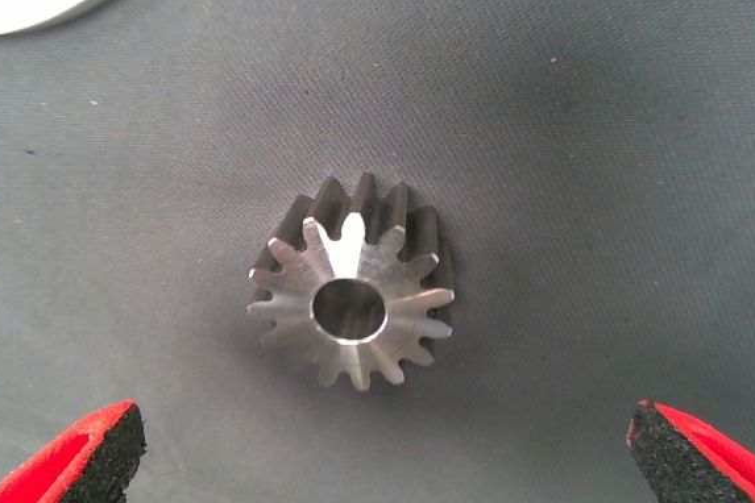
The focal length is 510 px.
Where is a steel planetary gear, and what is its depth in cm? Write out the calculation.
Position in the image: (349, 275)
Edges: (277, 230), (443, 337)
Apparent size = √((443 − 277)² + (337 − 230)²) = 197 px
Real size ≈ 4.0 cm
Depth = focal length × real size / apparent size = 510 × 4.0 / 197 = 10.4 cm
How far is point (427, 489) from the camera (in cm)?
16.5
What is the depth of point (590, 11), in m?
0.093
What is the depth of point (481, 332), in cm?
13.2
